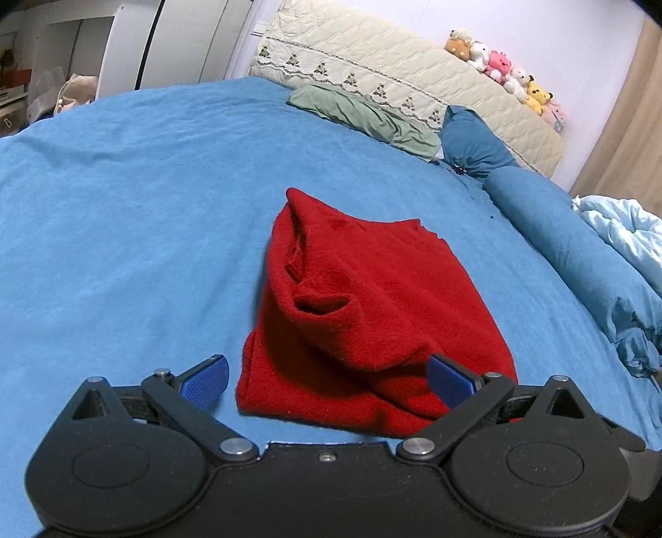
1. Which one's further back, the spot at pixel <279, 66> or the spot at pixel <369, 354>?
the spot at pixel <279, 66>
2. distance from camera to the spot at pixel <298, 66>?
45.6 in
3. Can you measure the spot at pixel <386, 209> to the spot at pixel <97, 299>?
16.3 in
